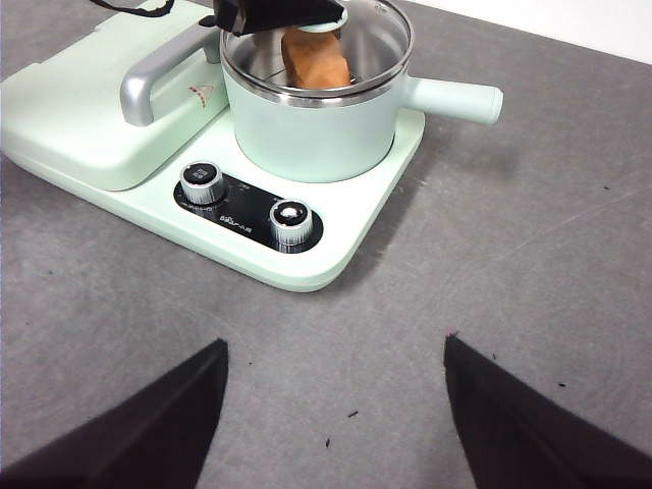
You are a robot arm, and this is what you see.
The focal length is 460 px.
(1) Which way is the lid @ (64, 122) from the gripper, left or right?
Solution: For the lid @ (64, 122), it's left.
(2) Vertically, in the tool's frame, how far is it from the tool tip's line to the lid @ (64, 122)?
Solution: Target offset 26 mm up.
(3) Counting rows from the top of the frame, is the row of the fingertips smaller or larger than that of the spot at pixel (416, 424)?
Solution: The row number is smaller for the fingertips.
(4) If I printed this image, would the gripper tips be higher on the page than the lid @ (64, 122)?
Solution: No.
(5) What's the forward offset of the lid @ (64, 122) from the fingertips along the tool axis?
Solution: It's 296 mm.
